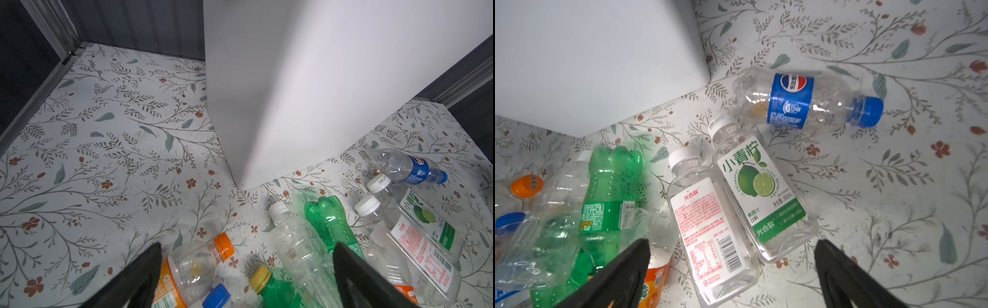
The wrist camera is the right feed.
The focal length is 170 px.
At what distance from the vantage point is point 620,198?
21.2cm

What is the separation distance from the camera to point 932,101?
198mm

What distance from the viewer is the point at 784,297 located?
186 mm

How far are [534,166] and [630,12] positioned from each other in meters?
0.361

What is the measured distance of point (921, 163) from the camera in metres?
0.186

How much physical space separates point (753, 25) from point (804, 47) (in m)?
0.093

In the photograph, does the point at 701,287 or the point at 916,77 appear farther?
the point at 916,77

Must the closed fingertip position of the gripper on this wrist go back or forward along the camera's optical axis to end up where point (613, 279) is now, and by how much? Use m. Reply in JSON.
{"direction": "back", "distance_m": 0.026}

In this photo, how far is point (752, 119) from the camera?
214 mm

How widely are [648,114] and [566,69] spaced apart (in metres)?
0.115

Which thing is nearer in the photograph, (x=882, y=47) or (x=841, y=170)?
(x=841, y=170)

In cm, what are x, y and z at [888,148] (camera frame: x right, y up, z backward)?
(17.9, 0.2, -19.7)

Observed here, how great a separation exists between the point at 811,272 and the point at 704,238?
0.395 ft

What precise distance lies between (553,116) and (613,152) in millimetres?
113

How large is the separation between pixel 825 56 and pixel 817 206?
0.630ft

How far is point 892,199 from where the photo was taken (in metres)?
0.184

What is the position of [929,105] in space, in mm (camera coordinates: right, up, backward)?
(227, 48, -198)

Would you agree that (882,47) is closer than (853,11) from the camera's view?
Yes

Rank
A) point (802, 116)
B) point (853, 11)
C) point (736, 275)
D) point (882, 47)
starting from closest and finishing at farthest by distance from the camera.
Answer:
1. point (736, 275)
2. point (802, 116)
3. point (882, 47)
4. point (853, 11)

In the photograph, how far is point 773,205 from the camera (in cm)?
17.2

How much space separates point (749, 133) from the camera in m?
0.199

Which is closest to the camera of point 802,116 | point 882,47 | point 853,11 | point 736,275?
point 736,275

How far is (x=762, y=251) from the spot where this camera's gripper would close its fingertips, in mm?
87

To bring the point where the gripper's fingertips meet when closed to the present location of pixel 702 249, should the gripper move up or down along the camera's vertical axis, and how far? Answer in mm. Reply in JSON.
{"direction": "down", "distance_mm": 42}

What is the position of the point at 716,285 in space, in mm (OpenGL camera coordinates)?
(-15, -119, -162)

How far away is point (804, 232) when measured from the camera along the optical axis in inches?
6.32

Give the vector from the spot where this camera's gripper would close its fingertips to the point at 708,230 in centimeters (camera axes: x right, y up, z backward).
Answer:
(-2.4, -2.5, -8.2)
